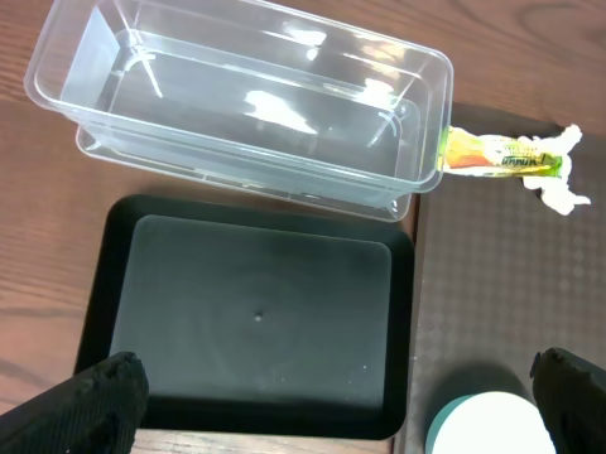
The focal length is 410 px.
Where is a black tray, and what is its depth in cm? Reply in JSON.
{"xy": [253, 298], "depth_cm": 38.3}
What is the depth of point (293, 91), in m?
0.434
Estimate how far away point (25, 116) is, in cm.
38.6
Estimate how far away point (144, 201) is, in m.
0.377
